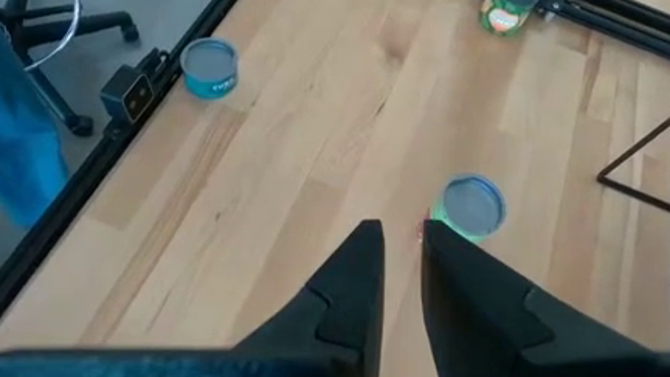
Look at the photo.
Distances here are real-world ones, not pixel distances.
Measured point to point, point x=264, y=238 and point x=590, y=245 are 36.6 cm apart.
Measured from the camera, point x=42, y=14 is 144.9 cm away.
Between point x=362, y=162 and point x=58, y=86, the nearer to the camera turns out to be point x=362, y=162.
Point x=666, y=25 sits 72.9 cm from the camera.
